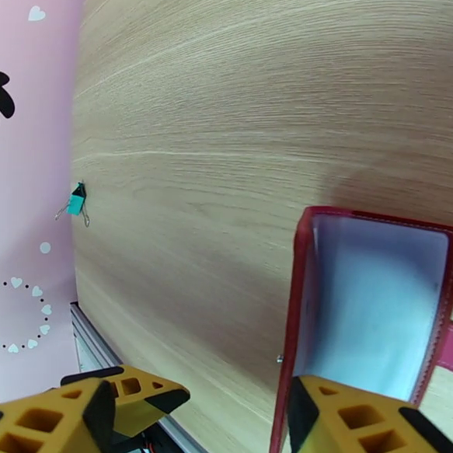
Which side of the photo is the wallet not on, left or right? left
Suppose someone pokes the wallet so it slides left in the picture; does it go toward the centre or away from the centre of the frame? toward the centre
